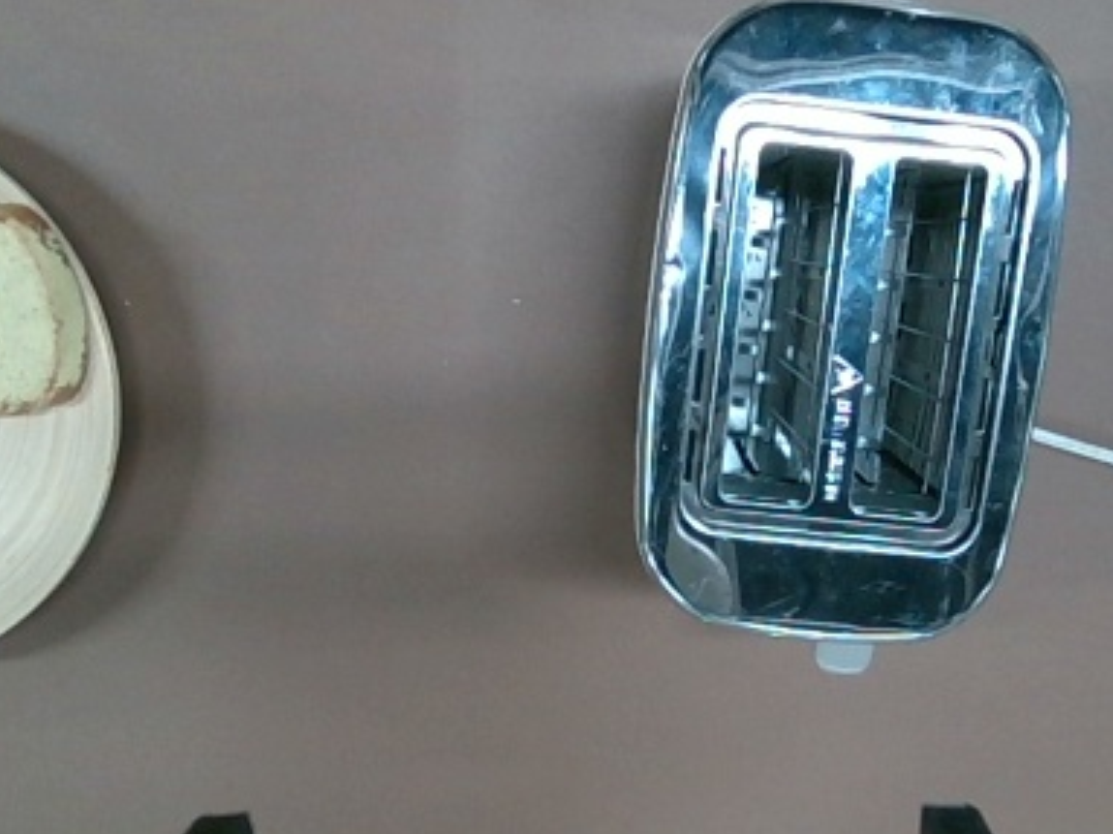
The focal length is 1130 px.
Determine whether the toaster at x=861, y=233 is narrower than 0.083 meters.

no

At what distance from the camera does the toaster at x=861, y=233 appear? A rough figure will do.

0.43 meters

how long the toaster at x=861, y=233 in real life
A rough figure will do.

0.25 meters

